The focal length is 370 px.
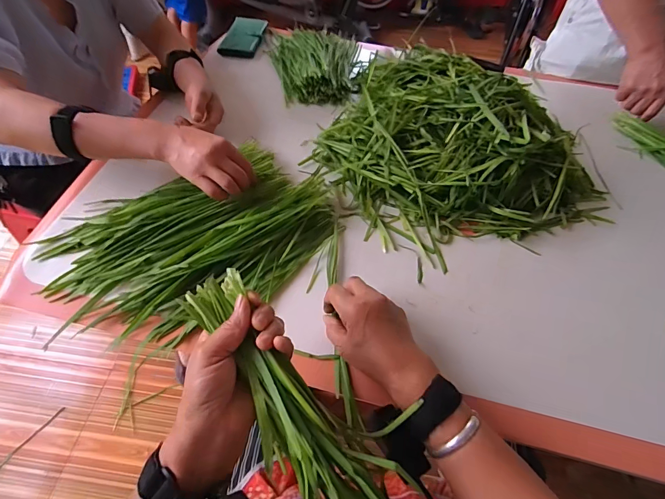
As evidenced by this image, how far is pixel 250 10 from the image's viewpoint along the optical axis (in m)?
2.312

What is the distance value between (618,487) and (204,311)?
1394 millimetres

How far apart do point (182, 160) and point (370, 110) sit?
0.984 ft

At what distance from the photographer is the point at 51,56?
616mm

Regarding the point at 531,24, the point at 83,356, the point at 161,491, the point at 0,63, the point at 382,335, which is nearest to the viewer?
the point at 161,491

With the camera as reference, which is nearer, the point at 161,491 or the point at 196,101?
the point at 161,491

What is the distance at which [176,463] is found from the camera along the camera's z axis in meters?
0.279

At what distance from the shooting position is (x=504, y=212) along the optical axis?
20.69 inches

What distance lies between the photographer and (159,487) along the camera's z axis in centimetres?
27.4

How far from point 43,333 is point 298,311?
1116mm

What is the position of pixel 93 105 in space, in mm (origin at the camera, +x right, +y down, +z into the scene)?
(-455, -275, 707)

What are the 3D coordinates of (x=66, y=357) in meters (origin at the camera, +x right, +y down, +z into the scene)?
(-0.787, 0.321, 1.097)

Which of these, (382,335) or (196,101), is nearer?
(382,335)

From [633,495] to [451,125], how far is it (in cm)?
127.3

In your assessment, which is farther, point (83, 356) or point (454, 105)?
point (83, 356)

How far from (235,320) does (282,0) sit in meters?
2.402

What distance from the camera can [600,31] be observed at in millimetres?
729

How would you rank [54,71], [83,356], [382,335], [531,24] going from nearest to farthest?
[382,335], [54,71], [83,356], [531,24]

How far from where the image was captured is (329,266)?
1.617ft

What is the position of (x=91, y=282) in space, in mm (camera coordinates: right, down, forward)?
(-299, 41, 461)

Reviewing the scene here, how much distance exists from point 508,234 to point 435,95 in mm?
234

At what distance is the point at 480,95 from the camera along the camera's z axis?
54.0 cm

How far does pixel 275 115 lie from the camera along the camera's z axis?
810mm
